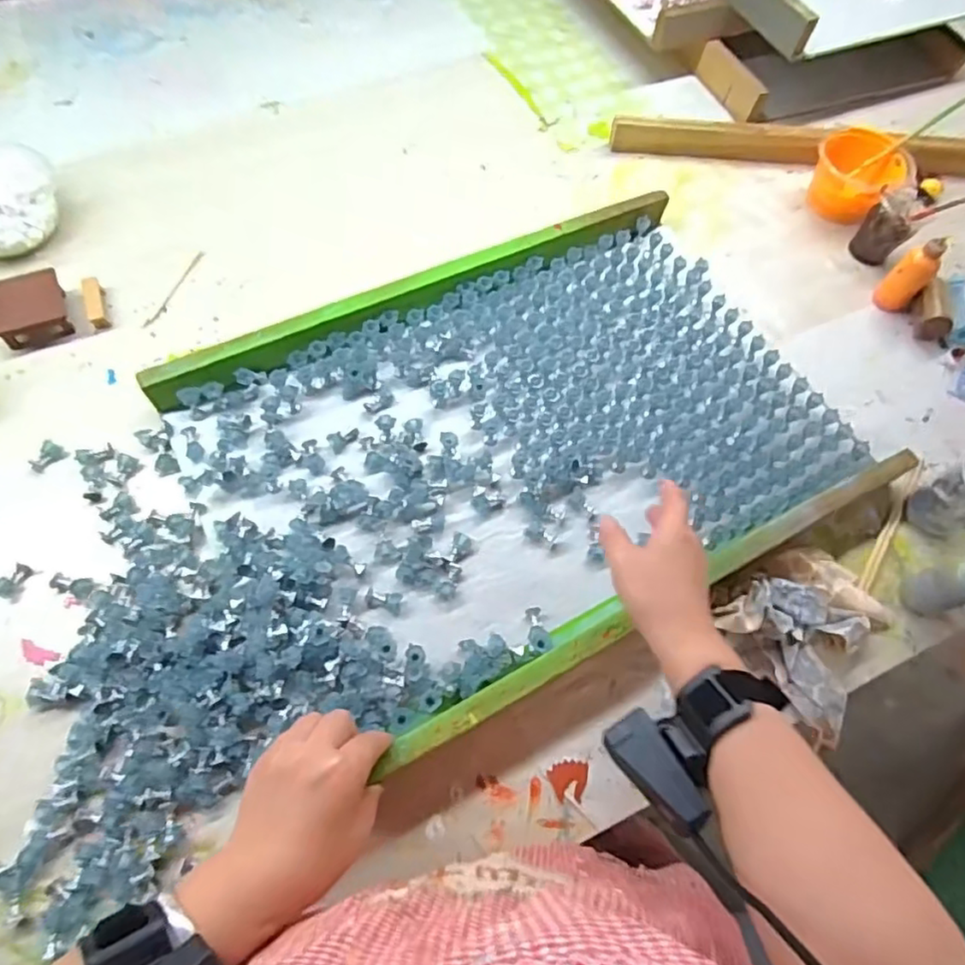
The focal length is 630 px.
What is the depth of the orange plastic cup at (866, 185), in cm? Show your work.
Edges: (813, 173), (914, 173)
True span ≈ 12.7 cm
Span in the image = 914 - 813 = 101 px
Depth = focal length * true span / span in the image = 630 * 12.7 / 101 = 79.2 cm
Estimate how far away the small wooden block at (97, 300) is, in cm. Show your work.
Edges: (90, 277), (100, 330)
True span ≈ 5.4 cm
Span in the image = sqrt((100 - 90)^2 + (330 - 277)^2) = 54 px
Depth = focal length * true span / span in the image = 630 * 5.4 / 54 = 63.0 cm
